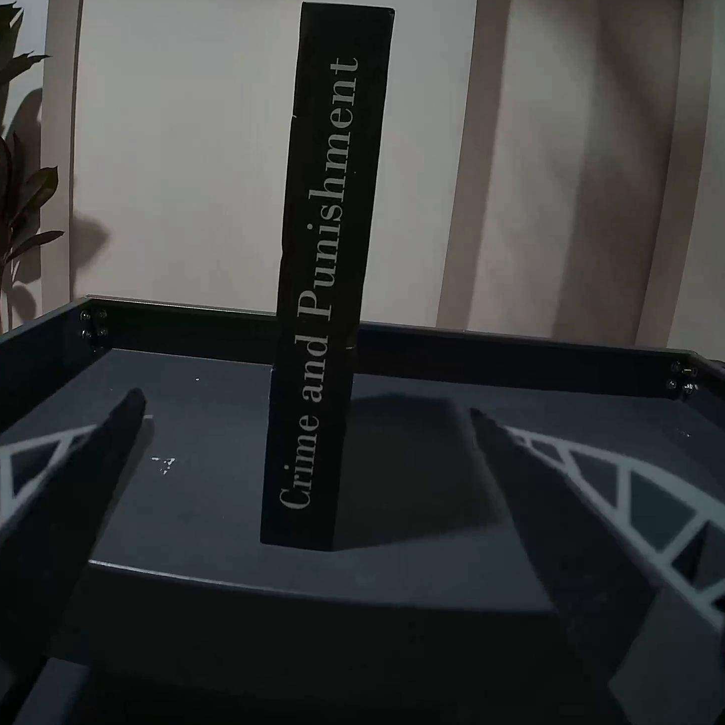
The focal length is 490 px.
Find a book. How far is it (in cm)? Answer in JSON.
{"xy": [344, 41], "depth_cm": 20.0}
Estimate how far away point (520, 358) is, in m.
0.48
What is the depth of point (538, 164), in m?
1.59
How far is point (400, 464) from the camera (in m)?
0.34
